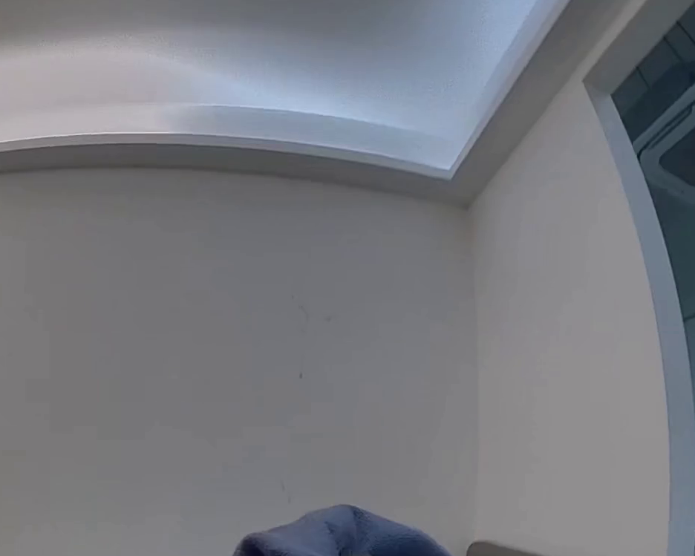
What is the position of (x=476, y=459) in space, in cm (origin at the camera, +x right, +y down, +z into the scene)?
(47.4, 63.4, 137.2)

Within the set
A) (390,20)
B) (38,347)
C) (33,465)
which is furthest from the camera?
(390,20)

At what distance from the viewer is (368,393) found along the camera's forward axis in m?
1.401

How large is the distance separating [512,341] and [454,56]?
1.118m

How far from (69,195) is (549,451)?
6.499ft

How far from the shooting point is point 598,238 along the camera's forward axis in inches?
39.26

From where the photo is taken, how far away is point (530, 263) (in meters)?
1.307

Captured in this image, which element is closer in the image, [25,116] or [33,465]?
[33,465]

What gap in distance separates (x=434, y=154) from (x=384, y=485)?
1.377 metres

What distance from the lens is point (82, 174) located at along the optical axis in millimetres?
1575

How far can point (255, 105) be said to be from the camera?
1759mm

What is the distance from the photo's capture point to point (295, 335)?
1.442 meters

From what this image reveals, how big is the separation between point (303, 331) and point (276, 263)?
0.282 m

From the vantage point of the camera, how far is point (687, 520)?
57.5cm

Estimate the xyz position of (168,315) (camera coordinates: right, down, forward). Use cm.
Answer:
(-62.1, 11.0, 138.5)

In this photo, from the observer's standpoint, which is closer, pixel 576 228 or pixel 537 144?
pixel 576 228

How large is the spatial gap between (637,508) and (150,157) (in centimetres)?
195.4

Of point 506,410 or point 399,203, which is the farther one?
point 399,203

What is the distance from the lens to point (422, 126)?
1864mm

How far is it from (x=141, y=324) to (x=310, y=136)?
3.269 feet

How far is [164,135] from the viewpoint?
1545mm

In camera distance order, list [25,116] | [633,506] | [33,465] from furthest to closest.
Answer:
[25,116] > [33,465] > [633,506]

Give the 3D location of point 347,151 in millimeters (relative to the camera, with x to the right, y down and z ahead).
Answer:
(0, -512, 1663)
